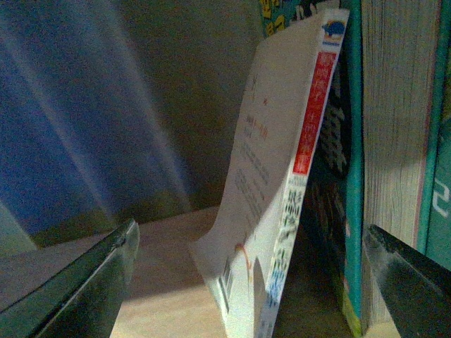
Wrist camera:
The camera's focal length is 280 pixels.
The sideways and vertical offset from the gripper's axis to the teal-edged book near 353,177 is 52 millimetres right and 2 millimetres up.
Along the tool axis, the white book near 265,211 sits beyond the tool tip by 40 millimetres.
To be level with the teal-edged book near 353,177, the gripper must still advance 36 millimetres.
The sideways correction needed to align the end effector with the white book near 265,211 is 12 millimetres right.
